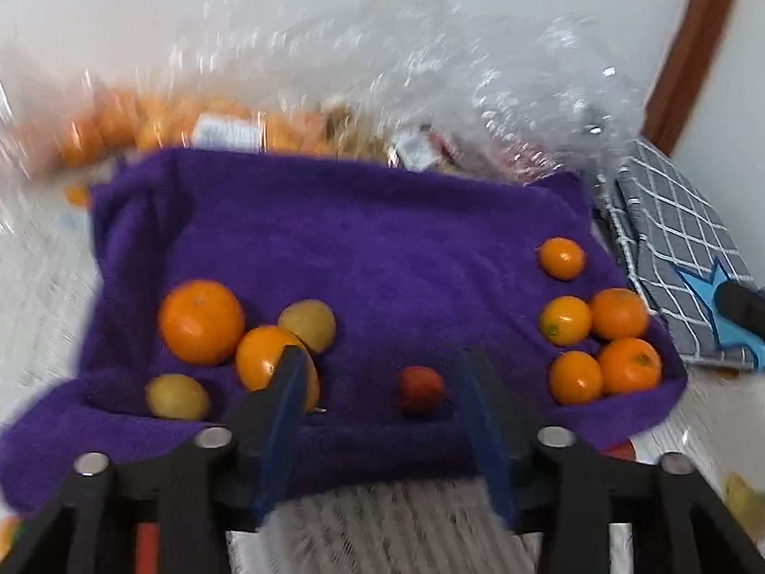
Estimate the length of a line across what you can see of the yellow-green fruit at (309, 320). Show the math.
Real span ≈ 2.6 cm
Edges: (290, 305), (333, 339)
Span in the image = √((333 − 290)² + (339 − 305)²) = 55 px
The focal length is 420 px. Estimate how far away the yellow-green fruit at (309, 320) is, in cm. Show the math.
Distance = focal length × real span ÷ span in the image = 420 × 2.6 ÷ 55 = 19.9 cm
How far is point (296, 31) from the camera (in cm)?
33.8
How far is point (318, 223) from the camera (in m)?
0.292
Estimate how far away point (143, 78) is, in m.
0.304
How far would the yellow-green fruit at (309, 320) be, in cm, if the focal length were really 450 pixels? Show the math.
Distance = focal length × real span ÷ span in the image = 450 × 2.6 ÷ 55 = 21.3 cm
